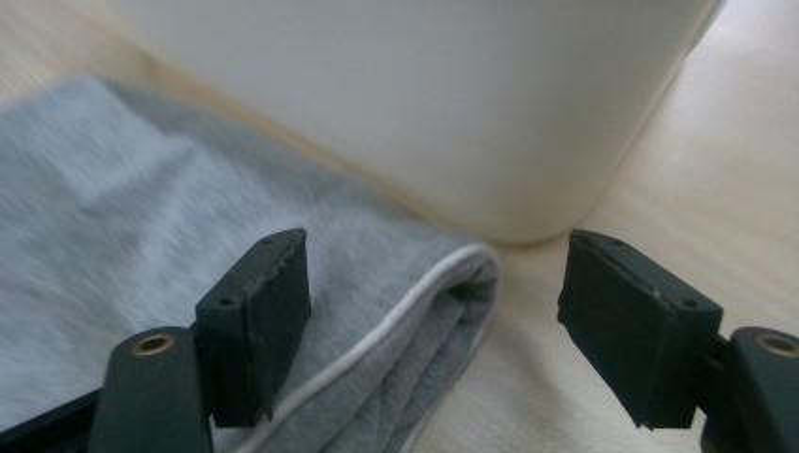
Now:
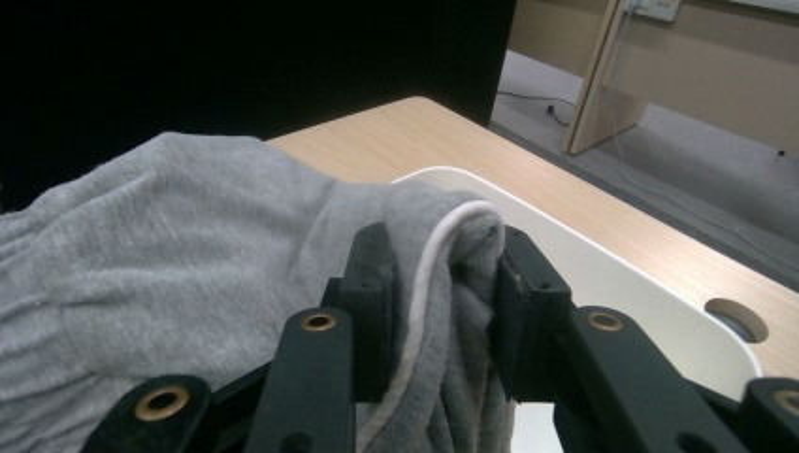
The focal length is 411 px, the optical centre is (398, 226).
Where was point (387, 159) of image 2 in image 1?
out of view
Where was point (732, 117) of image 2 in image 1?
out of view
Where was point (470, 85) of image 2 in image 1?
out of view
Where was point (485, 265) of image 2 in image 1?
moved
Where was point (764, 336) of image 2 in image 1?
out of view
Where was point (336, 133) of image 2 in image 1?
out of view
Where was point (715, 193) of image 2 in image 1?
out of view
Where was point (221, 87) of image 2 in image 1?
out of view
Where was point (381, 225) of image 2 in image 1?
moved
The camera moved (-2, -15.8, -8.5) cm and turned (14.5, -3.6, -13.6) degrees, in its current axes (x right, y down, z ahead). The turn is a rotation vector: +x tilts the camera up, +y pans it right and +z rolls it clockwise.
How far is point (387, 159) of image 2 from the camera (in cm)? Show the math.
Same point in image 1: out of view, so can't triangulate
Depth by eye ≈ 55.6 cm
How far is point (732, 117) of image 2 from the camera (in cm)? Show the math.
Same point in image 1: out of view, so can't triangulate
Depth by eye ≈ 131.2 cm
